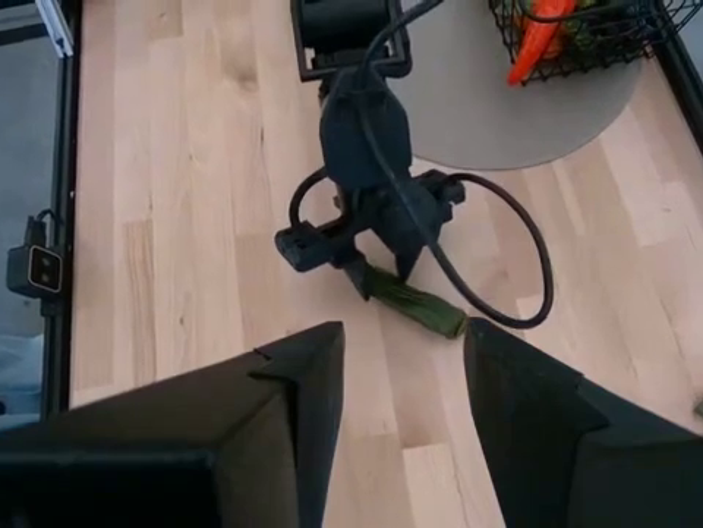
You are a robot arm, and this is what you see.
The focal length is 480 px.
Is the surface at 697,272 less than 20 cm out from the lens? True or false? False
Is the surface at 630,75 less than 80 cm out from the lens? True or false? True
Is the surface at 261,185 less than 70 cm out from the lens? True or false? True
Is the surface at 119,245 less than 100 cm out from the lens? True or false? True
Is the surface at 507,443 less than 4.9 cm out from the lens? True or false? False
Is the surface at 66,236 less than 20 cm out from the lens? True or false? False
